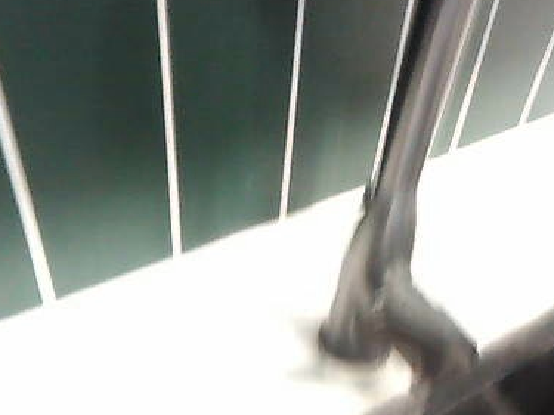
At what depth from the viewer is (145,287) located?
402 millimetres

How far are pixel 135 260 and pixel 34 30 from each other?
0.15 meters

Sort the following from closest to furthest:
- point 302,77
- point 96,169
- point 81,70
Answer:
point 81,70
point 96,169
point 302,77

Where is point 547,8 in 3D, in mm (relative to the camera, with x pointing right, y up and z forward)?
(188, 139, 469)

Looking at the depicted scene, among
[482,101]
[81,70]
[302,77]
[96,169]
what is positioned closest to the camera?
[81,70]

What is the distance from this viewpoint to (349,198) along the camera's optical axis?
0.48 metres

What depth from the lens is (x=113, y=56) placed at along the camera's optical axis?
31.2cm

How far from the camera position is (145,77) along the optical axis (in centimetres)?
32.9

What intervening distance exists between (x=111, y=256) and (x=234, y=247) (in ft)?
0.27

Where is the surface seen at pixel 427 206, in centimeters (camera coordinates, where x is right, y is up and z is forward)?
(11.9, 0.1, 53.0)

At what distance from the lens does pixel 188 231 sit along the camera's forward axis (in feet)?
1.32

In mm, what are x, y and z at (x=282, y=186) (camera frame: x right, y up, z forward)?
(4, 13, 428)

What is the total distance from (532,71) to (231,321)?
29.3cm

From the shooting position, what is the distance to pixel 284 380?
1.364 feet

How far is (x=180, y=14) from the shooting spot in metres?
0.32

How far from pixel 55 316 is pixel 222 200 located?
0.379 ft

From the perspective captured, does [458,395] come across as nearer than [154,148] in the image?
No

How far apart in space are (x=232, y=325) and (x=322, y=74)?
17.4cm

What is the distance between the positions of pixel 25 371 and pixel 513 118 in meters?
0.40

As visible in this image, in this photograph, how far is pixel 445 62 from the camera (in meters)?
0.29

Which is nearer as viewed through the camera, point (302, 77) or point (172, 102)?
point (172, 102)

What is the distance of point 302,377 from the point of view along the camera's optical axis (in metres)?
0.42

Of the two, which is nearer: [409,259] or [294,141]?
[409,259]
